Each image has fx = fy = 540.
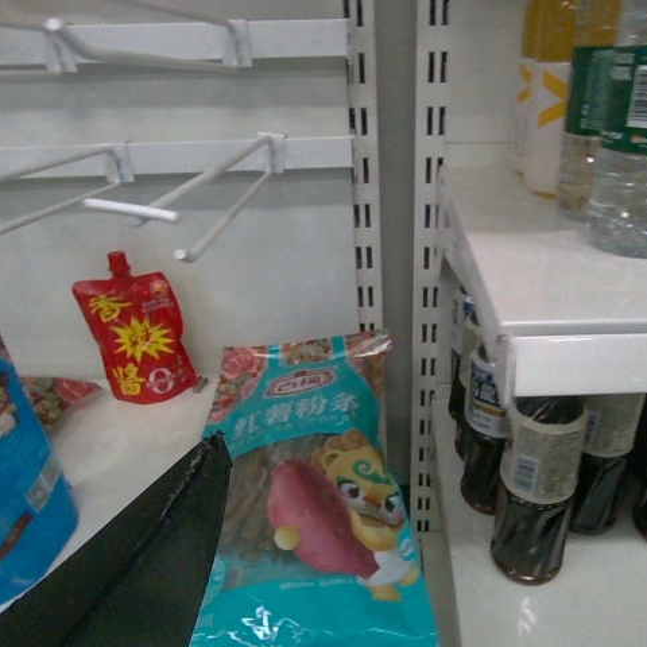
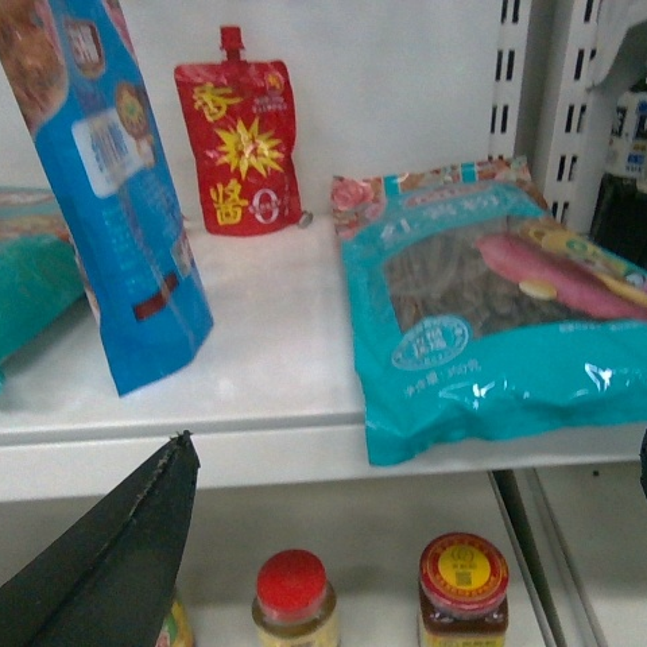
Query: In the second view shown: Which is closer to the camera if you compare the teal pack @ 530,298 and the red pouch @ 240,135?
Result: the teal pack
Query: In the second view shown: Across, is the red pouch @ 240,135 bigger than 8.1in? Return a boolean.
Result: false
